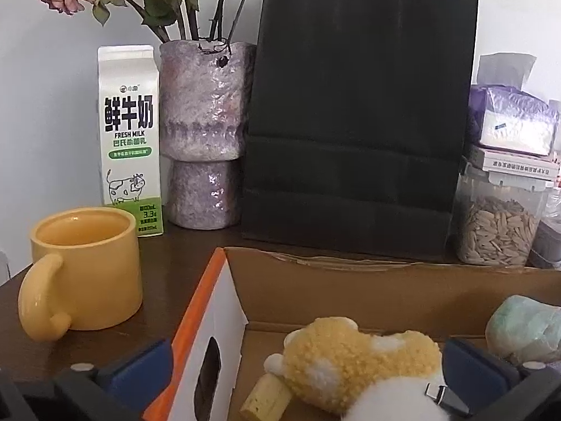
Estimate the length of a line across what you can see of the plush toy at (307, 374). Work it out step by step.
True span ≈ 10.9 cm
Opposite edges: (246, 399), (416, 332)
Apparent span = √((416 - 246)² + (399 - 332)²) = 183 px
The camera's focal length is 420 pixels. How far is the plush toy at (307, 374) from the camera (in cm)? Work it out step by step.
Depth = focal length × true span / apparent span = 420 × 10.9 / 183 = 25.0 cm
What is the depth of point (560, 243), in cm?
46.5
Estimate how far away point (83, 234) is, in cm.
34.7
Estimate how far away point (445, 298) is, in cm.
32.9
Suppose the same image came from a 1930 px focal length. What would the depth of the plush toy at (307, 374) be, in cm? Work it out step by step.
Depth = focal length × true span / apparent span = 1930 × 10.9 / 183 = 115.0 cm
